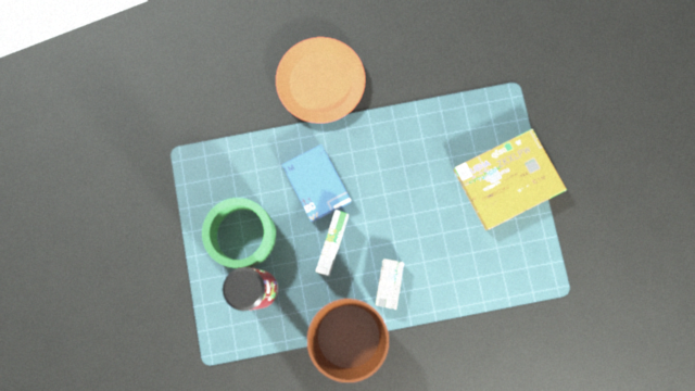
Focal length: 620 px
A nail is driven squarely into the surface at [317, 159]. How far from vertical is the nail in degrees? 0
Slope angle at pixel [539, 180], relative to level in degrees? 0
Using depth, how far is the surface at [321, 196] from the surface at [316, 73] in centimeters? 19
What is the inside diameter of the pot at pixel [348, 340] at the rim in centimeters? 10
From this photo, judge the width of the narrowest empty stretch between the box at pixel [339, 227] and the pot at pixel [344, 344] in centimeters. 4
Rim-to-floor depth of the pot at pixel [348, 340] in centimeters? 7
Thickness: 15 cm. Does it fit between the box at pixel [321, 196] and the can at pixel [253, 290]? no
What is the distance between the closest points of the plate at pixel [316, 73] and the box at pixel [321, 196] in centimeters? 3
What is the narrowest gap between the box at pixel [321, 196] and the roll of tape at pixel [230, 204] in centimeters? 5
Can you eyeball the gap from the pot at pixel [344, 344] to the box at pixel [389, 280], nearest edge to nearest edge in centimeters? 1
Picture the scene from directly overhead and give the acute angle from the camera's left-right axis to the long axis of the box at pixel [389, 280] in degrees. 80
